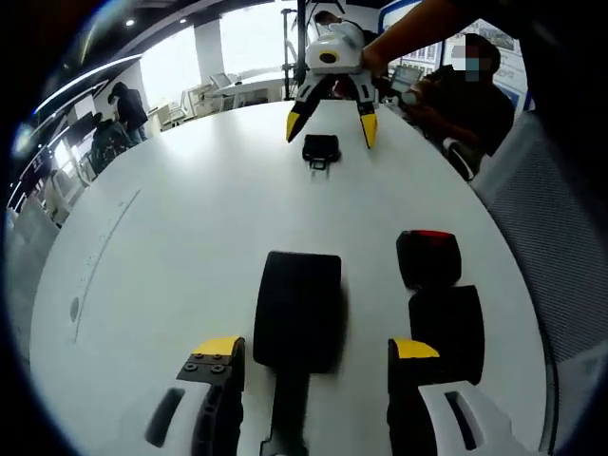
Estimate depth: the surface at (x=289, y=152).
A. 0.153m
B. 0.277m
B

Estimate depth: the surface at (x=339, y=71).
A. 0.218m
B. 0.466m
A

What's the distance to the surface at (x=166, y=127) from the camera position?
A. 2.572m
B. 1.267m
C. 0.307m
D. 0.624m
A

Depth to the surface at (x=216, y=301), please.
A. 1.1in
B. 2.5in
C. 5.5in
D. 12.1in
C

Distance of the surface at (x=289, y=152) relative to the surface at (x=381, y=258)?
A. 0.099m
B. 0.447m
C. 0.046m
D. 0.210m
D

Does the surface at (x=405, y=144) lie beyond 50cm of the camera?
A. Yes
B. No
B

